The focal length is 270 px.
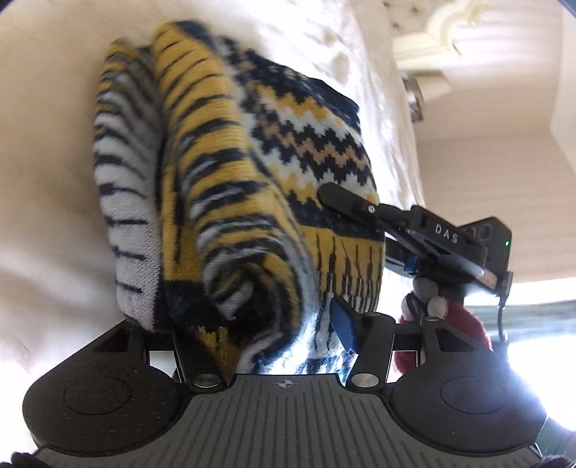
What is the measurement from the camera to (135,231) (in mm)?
91

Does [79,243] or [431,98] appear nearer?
[79,243]

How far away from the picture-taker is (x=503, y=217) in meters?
1.59

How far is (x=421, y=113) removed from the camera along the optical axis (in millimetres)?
1769

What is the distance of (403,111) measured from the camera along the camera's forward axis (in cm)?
112.8

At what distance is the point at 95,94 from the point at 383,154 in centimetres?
64.3

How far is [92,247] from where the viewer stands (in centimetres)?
9.5

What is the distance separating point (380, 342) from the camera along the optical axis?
79mm

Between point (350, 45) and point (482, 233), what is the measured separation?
0.63 m

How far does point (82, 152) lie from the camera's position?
89 millimetres

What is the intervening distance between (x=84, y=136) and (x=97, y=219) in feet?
0.13

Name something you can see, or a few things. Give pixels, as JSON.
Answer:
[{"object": "red sleeve", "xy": [466, 324]}]

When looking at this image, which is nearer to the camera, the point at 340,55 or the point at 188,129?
the point at 188,129

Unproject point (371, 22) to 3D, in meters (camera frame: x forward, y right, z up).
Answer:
(0.852, 0.388, 0.973)

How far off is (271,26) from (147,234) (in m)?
0.27

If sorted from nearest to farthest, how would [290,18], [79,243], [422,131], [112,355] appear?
[112,355] → [79,243] → [290,18] → [422,131]

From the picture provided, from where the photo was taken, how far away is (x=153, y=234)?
9.4 centimetres

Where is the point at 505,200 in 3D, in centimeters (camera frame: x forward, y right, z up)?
(159.9, 178.6, 31.8)
